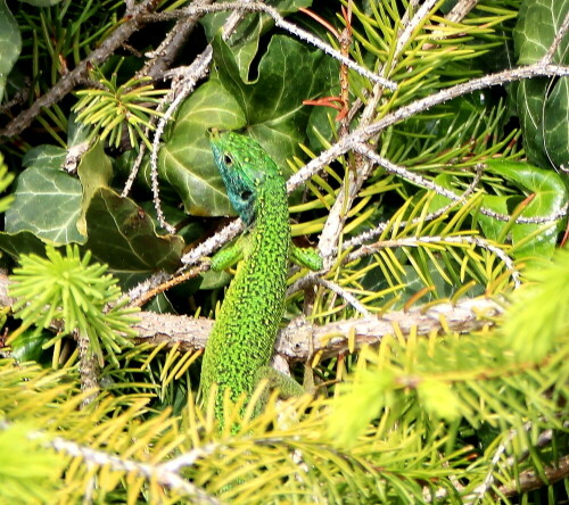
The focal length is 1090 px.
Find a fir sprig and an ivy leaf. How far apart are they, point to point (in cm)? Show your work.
Fir sprig: pixel (72, 299), depth ≈ 28.5 cm
Ivy leaf: pixel (198, 151), depth ≈ 40.6 cm
Gap across the image ≈ 5.5 cm
Depth gap = 40.6 - 28.5 = 12.1 cm
Distance = √(gap across the image² + depth gap²) = √(5.5² + 12.1²) = 13.3 cm
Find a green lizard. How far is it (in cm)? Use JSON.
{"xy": [253, 274], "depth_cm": 39.1}
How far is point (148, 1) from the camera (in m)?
0.396
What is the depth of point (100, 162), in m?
0.385
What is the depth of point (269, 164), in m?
0.408
